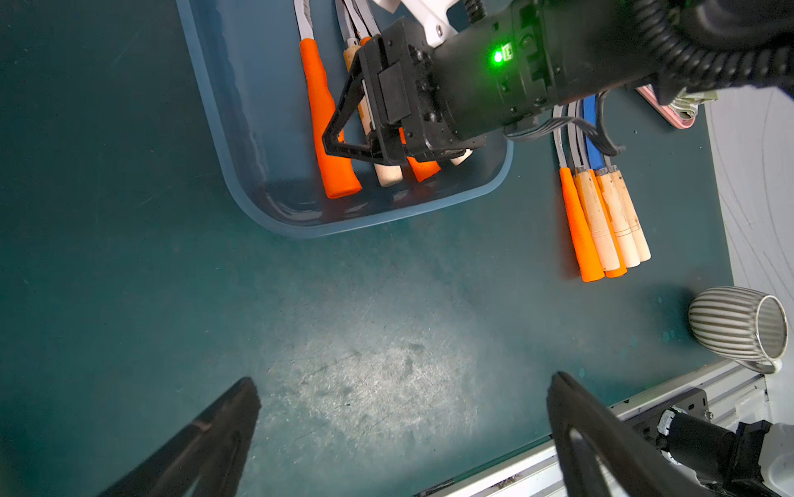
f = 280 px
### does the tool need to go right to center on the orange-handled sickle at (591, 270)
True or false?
true

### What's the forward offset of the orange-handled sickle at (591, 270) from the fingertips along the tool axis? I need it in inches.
9.7 inches

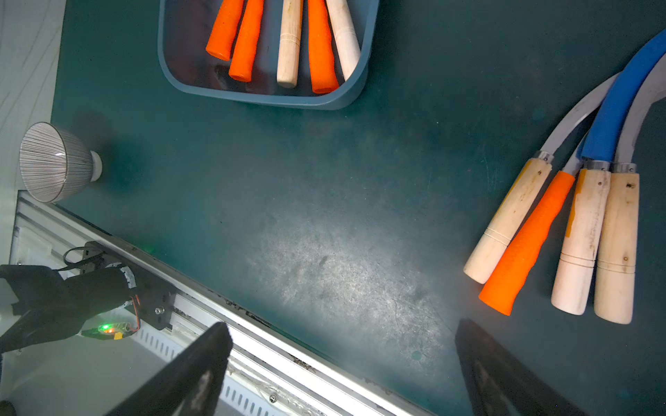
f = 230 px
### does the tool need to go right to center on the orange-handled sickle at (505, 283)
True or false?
true

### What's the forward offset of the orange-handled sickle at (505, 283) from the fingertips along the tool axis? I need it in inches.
4.5 inches

